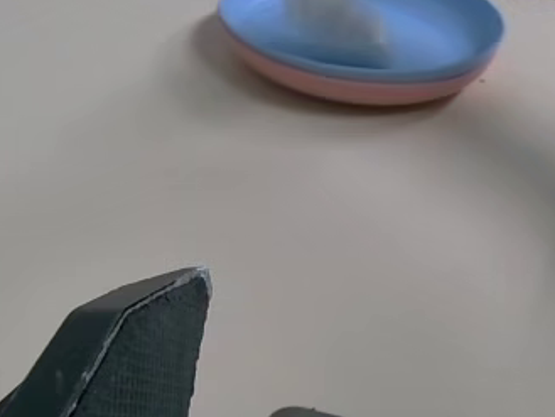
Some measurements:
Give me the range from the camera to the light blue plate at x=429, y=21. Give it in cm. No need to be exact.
50 centimetres, roughly.

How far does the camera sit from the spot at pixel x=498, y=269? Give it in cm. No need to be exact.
I'd estimate 30 centimetres.

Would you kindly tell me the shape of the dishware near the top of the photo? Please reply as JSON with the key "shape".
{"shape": "round"}

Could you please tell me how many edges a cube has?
A cube has 12 edges.

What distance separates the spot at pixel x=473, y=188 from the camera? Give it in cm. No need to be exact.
The camera is 35 centimetres from the spot at pixel x=473, y=188.

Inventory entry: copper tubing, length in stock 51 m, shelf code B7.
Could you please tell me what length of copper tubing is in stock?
51 m

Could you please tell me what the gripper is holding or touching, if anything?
Nothing that can be seen

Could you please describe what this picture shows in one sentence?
A dark gripper finger reaches over a pale surface, with a light blue plate stacked on a pink one near the top and a blurry whitish item on the blue plate.

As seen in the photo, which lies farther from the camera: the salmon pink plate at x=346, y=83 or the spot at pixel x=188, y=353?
The salmon pink plate at x=346, y=83, I'd say.

